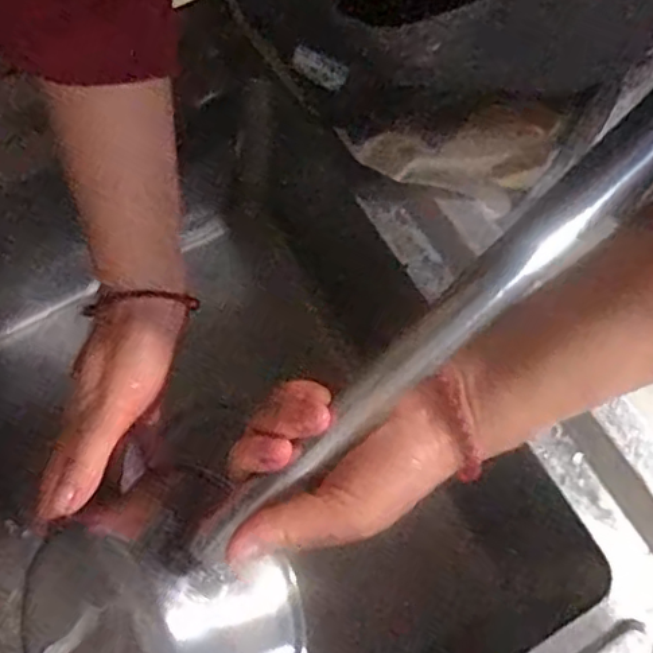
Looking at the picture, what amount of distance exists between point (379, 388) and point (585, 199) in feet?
0.392

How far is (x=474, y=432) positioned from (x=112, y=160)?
22.1 centimetres

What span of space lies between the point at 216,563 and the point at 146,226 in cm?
17.2

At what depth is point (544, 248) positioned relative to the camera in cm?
33.4

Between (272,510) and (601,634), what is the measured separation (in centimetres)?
21.3

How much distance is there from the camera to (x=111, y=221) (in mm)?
377

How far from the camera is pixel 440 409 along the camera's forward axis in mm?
349

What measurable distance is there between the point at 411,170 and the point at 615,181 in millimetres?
193

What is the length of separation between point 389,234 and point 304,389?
189mm

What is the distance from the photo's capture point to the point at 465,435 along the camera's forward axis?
345 millimetres

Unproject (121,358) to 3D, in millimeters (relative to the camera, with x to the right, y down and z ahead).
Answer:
(-102, 16, 364)

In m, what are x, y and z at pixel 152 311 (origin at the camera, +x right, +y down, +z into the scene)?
(-0.088, -0.007, 0.374)

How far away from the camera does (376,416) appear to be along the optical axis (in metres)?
0.343

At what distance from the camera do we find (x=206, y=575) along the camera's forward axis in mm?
356

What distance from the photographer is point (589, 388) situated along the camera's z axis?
337 millimetres

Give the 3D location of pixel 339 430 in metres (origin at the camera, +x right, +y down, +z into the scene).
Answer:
(0.005, 0.047, 0.344)

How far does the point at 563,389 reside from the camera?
339 mm

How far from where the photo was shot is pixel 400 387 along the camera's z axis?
342 mm
